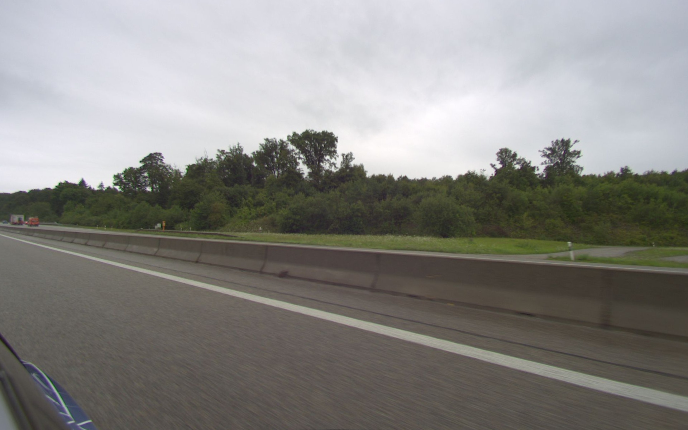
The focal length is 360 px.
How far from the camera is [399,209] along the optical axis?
262 feet

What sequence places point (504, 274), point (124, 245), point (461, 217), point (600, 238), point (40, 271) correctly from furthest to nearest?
point (600, 238)
point (461, 217)
point (124, 245)
point (40, 271)
point (504, 274)

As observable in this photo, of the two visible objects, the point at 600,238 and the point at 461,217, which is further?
the point at 600,238

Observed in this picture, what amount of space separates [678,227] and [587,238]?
2247 centimetres

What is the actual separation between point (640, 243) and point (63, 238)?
97.7m

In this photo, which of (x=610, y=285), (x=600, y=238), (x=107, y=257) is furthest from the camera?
(x=600, y=238)

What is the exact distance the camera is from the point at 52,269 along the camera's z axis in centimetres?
1148

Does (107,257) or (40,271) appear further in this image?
(107,257)

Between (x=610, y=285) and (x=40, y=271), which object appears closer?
(x=610, y=285)

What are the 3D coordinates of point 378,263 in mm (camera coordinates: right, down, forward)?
(841, 1043, 7636)

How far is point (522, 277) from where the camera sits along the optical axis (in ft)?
18.7

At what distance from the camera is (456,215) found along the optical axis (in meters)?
51.5

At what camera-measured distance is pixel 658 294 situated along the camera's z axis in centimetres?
464

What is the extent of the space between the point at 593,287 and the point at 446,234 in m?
47.3

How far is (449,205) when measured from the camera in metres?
51.6

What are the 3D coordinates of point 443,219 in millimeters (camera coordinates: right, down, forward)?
(14798, 769, 50303)

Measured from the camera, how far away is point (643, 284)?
475cm

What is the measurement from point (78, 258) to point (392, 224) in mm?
67336

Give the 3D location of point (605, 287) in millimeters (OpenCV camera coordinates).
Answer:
(3737, 1009, 5008)

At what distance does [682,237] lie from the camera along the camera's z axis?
76756 millimetres

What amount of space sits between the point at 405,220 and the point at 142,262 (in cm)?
6997

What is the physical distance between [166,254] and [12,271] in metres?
4.77

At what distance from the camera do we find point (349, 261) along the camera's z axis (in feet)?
26.9
